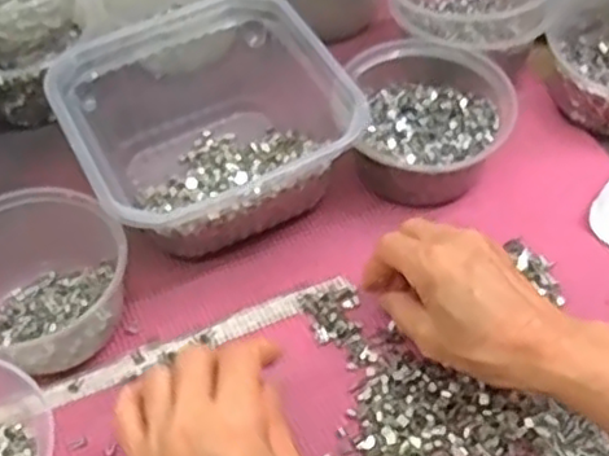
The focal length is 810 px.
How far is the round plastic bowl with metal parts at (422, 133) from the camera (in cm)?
55.1
